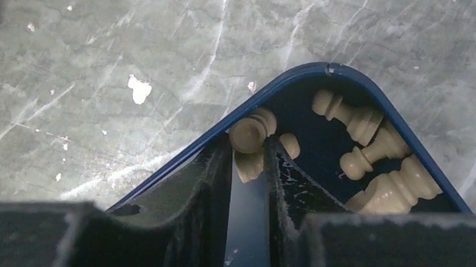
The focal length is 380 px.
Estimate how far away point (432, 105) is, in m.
0.16
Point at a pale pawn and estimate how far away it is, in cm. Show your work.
Pixel: (362, 119)
Endpoints: (315, 94), (376, 132)
Size in pixels = √((376 - 315)² + (132 - 94)²) = 72 px
Physical size ≈ 2.8 cm
Depth = focal length · physical size / size in pixels = 380 · 2.8 / 72 = 14.8 cm
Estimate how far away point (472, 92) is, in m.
0.16
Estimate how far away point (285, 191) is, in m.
0.09
